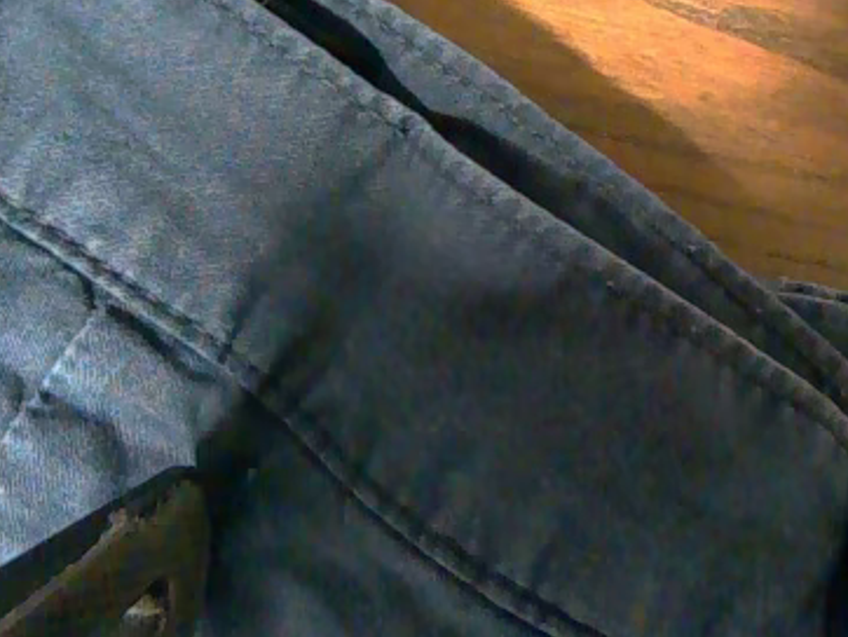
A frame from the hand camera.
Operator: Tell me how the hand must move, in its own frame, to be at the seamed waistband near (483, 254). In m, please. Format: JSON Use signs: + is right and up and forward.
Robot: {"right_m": -0.005, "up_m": 0.029, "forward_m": 0.019}
